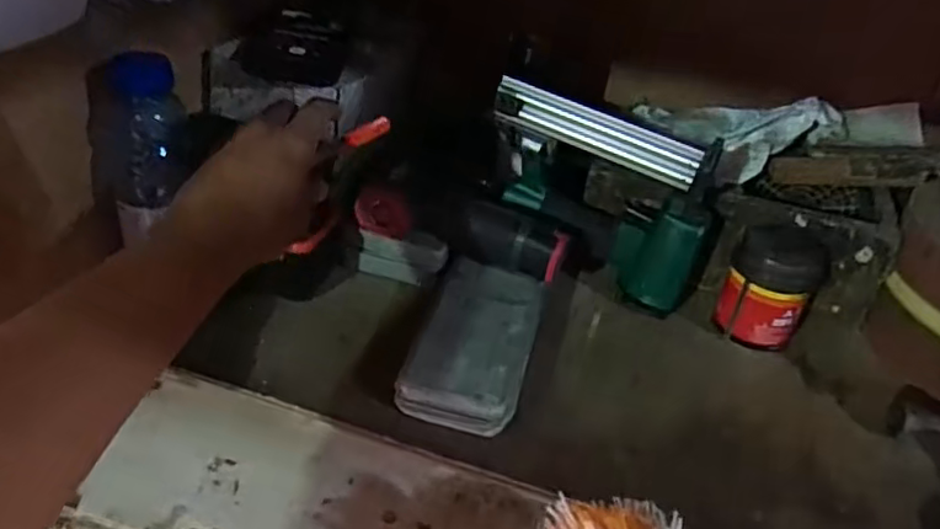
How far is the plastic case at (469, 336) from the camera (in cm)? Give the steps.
Edges: (493, 266), (446, 427)
Real size across the view: about 13.8 cm
Apparent size = sqrt((493 - 446)^2 + (427 - 266)^2) = 168 px
Focal length: about 710 px
Depth = focal length * real size / apparent size = 710 * 13.8 / 168 = 58.3 cm
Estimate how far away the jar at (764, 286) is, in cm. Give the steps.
Edges: (798, 226), (739, 343)
Real size across the view: about 11.9 cm
Apparent size = sqrt((798 - 739)^2 + (343 - 226)^2) = 131 px
Depth = focal length * real size / apparent size = 710 * 11.9 / 131 = 64.5 cm
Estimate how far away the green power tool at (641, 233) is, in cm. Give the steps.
Edges: (494, 110), (713, 177)
Real size across the view: about 21.9 cm
Apparent size = sqrt((713 - 494)^2 + (177 - 110)^2) = 229 px
Depth = focal length * real size / apparent size = 710 * 21.9 / 229 = 67.9 cm
